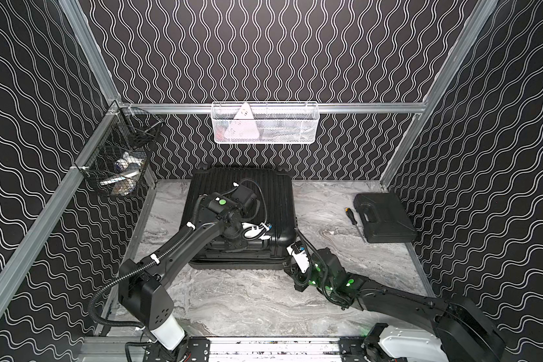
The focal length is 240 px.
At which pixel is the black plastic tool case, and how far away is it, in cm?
(384, 217), 102.0 cm
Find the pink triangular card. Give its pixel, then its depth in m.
(243, 126), 0.885 m
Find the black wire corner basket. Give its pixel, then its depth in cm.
(115, 163), 85.6 cm
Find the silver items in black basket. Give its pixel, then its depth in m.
(127, 168), 0.872 m
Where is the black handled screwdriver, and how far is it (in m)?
(350, 213), 1.082 m
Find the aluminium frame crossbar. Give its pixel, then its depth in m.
(125, 107), 0.928 m
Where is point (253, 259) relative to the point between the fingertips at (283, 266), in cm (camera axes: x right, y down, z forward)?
-10.3, -2.5, -0.6
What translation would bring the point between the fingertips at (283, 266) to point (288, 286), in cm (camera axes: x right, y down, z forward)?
2.3, 9.0, 5.9
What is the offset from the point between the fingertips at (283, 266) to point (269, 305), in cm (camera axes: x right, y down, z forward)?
-4.6, 14.0, 1.5
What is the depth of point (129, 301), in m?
0.465
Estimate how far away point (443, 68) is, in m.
0.844
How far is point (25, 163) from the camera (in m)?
1.051
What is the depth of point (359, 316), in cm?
82.8
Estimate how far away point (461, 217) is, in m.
0.793
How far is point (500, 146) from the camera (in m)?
0.660
